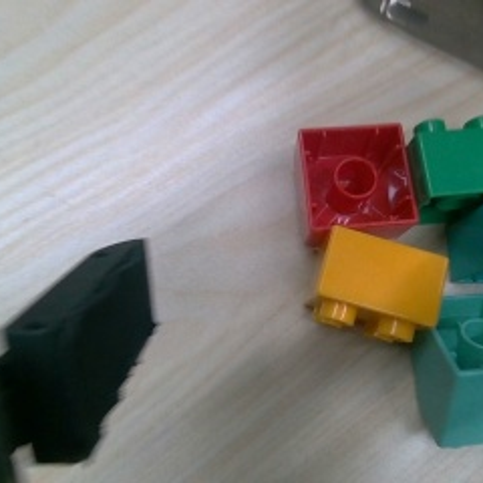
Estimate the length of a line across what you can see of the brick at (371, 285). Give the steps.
Actual span: about 3.2 cm
Opposite edges: (320, 271), (440, 305)
Span in pixels = sqrt((440 - 320)^2 + (305 - 271)^2) = 125 px
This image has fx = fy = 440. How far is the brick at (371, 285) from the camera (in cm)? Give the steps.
Depth = focal length * actual span / span in pixels = 440 * 3.2 / 125 = 11.3 cm
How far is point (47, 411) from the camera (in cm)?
6.4
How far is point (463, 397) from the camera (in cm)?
11.2
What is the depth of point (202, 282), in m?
0.141
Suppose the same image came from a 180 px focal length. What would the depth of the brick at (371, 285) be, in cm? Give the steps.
Depth = focal length * actual span / span in pixels = 180 * 3.2 / 125 = 4.6 cm
